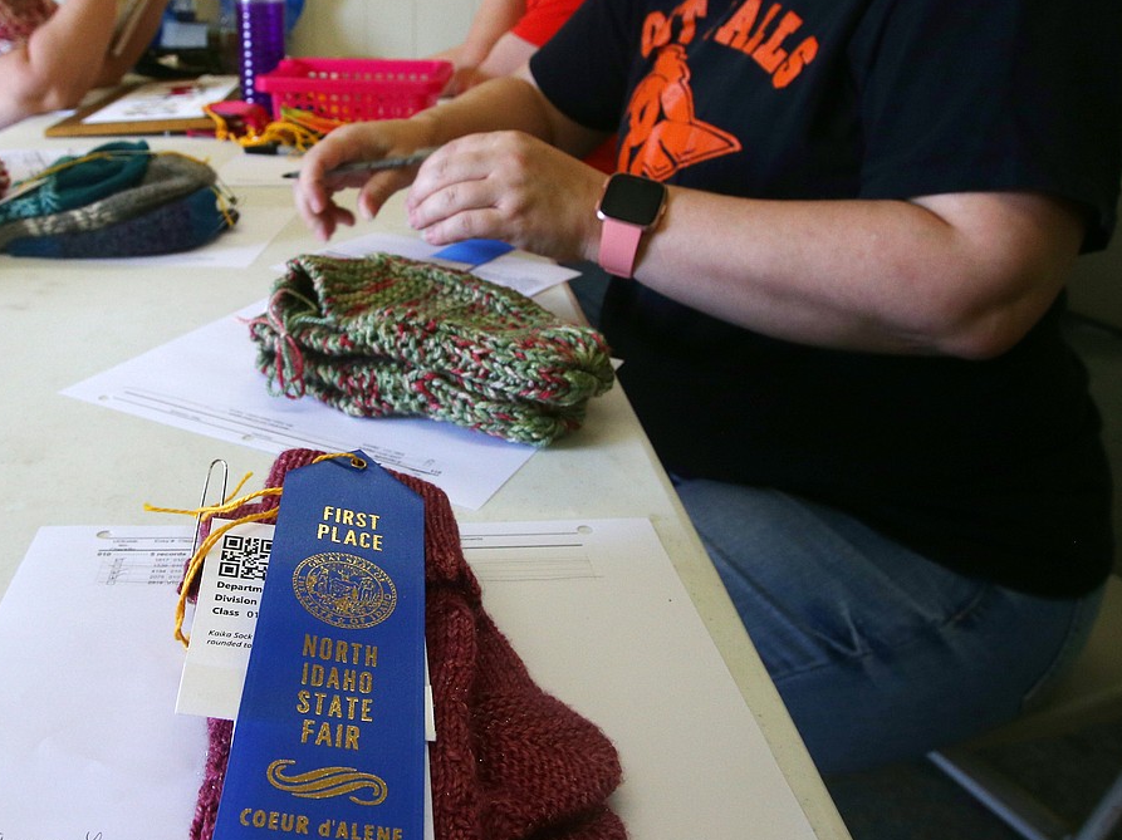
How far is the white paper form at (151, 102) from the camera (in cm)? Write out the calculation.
Edges: (89, 116), (228, 97)
Physical span ≈ 27.7 cm
Span in the image = √((228 − 89)² + (116 − 97)²) = 140 px
Focal length ≈ 1010 px
Distance = focal length × physical span / span in the image = 1010 × 27.7 / 140 = 199.8 cm
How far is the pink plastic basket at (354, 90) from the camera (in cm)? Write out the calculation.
Edges: (256, 83), (447, 87)
Physical span ≈ 32.0 cm
Span in the image = √((447 − 256)² + (87 − 83)²) = 191 px
Distance = focal length × physical span / span in the image = 1010 × 32.0 / 191 = 169.2 cm
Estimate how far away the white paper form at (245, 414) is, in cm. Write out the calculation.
Edges: (68, 390), (534, 452)
Physical span ≈ 34.1 cm
Span in the image = √((534 − 68)² + (452 − 390)²) = 470 px
Distance = focal length × physical span / span in the image = 1010 × 34.1 / 470 = 73.3 cm
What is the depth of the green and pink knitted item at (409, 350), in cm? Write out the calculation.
Edges: (254, 318), (614, 378)
Physical span ≈ 26.3 cm
Span in the image = √((614 − 254)² + (378 − 318)²) = 365 px
Distance = focal length × physical span / span in the image = 1010 × 26.3 / 365 = 72.8 cm
